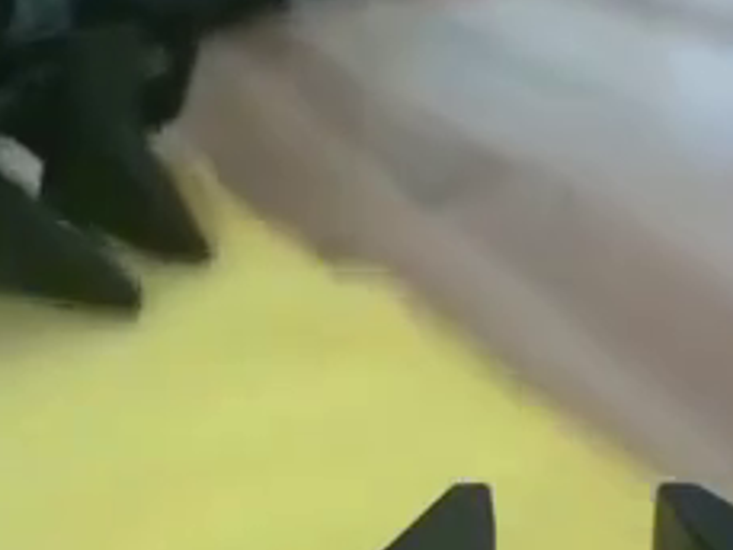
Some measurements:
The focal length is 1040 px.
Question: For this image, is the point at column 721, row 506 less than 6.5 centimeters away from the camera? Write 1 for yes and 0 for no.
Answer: 0

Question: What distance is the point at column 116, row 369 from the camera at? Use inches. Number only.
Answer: 10.9

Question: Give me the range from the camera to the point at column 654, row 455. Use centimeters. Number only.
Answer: 19.9

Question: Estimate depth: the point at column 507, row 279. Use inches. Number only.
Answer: 10.7

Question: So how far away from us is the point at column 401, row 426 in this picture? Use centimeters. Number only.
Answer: 22.9

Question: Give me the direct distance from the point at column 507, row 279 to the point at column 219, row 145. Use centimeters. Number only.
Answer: 17.6

